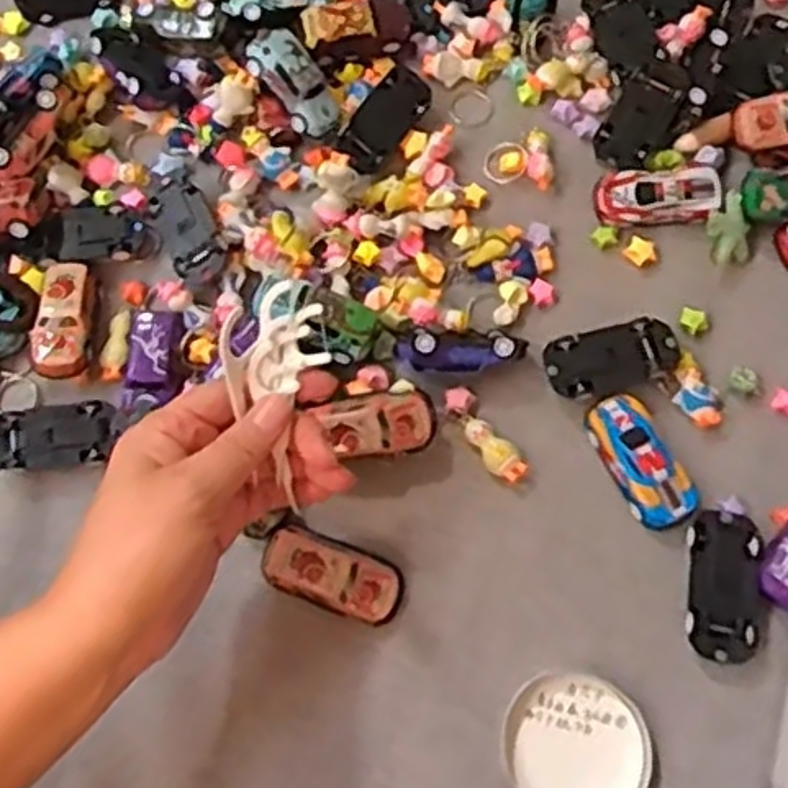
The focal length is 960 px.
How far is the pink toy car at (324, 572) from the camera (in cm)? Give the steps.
Opposite edges: (265, 546), (401, 604)
Real size ~ 6.9 cm
Apparent size = sqrt((401 - 265)**2 + (604 - 546)**2) = 148 px
Distance from the camera = focal length * real size / apparent size = 960 * 6.9 / 148 = 44.8 cm
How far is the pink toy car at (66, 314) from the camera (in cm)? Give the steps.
Opposite edges: (69, 262), (54, 379)
Real size ~ 6.0 cm
Apparent size = sqrt((69 - 54)**2 + (379 - 262)**2) = 118 px
Distance from the camera = focal length * real size / apparent size = 960 * 6.0 / 118 = 48.8 cm
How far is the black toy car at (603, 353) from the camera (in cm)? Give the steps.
Opposite edges: (546, 376), (680, 344)
Real size ~ 6.9 cm
Apparent size = sqrt((680 - 546)**2 + (376 - 344)**2) = 138 px
Distance from the camera = focal length * real size / apparent size = 960 * 6.9 / 138 = 48.0 cm
